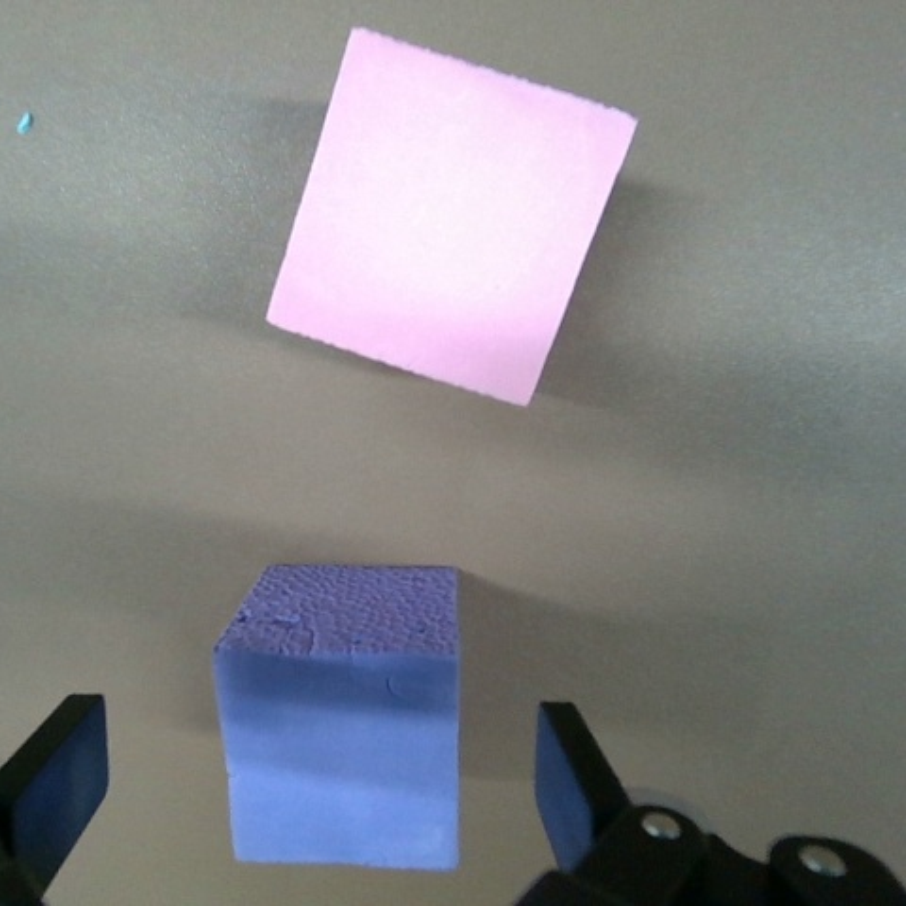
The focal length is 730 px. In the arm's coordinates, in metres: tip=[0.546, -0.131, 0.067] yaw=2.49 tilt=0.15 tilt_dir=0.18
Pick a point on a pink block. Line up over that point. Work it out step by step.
Pink block: at (450, 210)
Spot straight below the gripper: (328, 714)
Error right in the image ≈ 0.027 m
Error up in the image ≈ 0.114 m
Image right, in the arm's axes = (cos(yaw), sin(yaw)) = (cos(2.49), sin(2.49)) = (-0.795, 0.606)
Image up, in the arm's axes = (-sin(yaw), cos(yaw)) = (-0.606, -0.795)
Move = error right × image right + error up × image up = 0.027 × (-0.795, 0.606) + 0.114 × (-0.606, -0.795) = (-0.091, -0.074) m
Goal = tip + move = (0.546, -0.131) + (-0.091, -0.074) = (0.455, -0.205) m
Distance to move = √((-0.091)² + (-0.074)²) = 0.117 m
Already lined up (within 0.02 m)? 0.117 ≥ 0.02, so no
